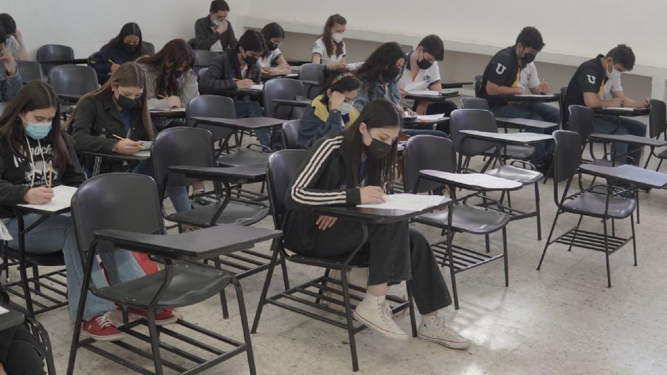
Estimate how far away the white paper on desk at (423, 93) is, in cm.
617.6
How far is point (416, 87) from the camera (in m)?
6.375
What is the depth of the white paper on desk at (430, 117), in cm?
532.2
